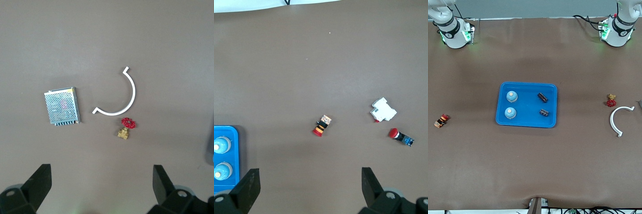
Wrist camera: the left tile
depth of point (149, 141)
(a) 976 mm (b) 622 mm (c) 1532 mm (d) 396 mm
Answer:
b
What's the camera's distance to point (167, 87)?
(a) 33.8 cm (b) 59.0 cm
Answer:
b
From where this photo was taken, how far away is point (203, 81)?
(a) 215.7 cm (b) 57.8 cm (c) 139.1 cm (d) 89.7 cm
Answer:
b
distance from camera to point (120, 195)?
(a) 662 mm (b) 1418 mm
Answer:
a
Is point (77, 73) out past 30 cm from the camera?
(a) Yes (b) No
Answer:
a
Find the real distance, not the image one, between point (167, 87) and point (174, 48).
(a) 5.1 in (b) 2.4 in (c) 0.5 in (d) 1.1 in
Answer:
a
